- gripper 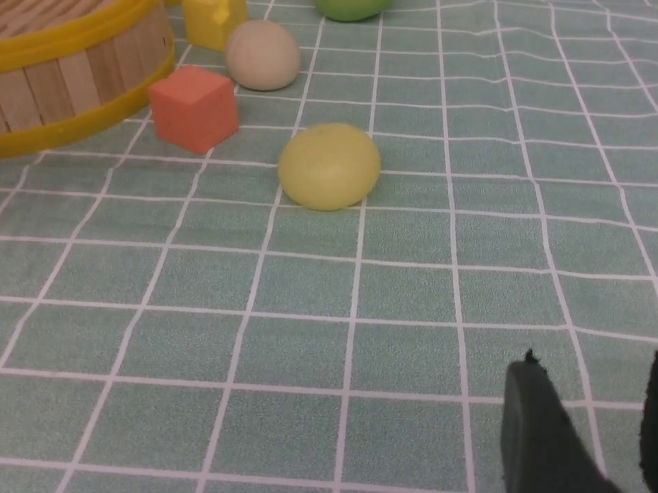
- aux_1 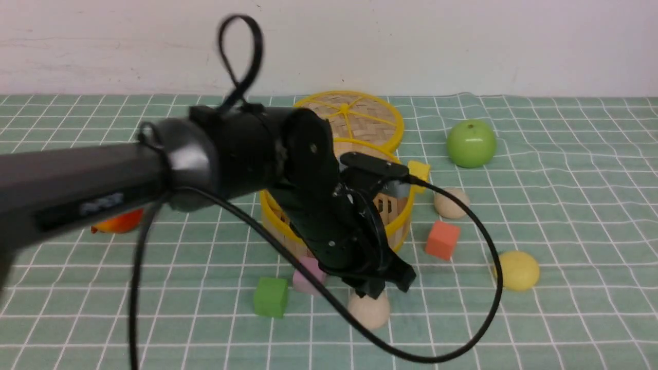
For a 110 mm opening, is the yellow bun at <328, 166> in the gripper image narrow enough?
Yes.
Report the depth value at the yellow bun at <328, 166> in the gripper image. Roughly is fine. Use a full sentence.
The photo places the yellow bun at <328, 166> in the gripper image at a depth of 296 mm.
